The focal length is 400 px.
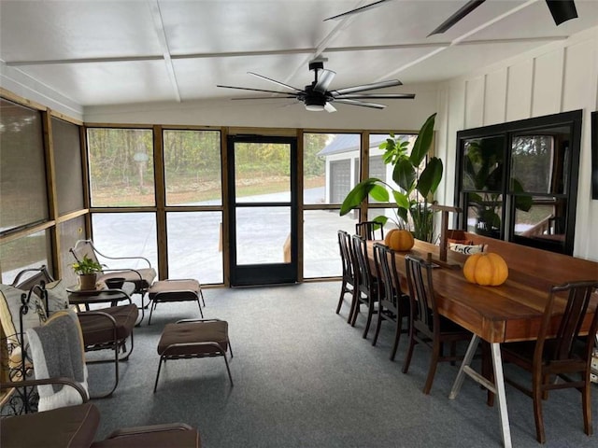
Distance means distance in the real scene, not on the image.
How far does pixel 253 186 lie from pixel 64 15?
12.4 feet

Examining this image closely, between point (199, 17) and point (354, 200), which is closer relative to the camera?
point (199, 17)

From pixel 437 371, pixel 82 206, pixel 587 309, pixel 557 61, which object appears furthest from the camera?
pixel 82 206

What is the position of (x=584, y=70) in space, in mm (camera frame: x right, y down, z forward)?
(2779, -1496, 3924)

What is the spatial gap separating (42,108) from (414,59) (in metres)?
3.98

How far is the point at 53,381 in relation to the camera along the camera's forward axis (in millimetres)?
2094

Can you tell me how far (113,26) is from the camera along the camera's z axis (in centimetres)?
271

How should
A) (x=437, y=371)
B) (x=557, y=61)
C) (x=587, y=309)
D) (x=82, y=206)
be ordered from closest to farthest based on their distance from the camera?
(x=587, y=309), (x=437, y=371), (x=557, y=61), (x=82, y=206)

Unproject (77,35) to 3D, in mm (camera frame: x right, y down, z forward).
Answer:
(-1546, -1312, 2809)

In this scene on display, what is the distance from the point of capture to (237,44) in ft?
11.2

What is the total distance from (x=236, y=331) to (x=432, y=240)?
11.6 feet

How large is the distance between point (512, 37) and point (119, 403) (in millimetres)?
4868

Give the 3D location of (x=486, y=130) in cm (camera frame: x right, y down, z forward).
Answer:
(246, -123, 530)

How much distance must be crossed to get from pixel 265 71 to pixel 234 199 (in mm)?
2100

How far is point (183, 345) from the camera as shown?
3.11 m

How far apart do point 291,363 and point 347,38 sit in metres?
2.95

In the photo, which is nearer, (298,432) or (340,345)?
(298,432)

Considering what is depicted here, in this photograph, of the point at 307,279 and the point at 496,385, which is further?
the point at 307,279

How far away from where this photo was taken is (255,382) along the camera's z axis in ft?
10.8

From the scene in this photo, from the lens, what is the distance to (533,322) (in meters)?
2.42

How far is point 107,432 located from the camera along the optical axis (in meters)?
2.66

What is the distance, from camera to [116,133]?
222 inches

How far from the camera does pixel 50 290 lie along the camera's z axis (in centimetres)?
310
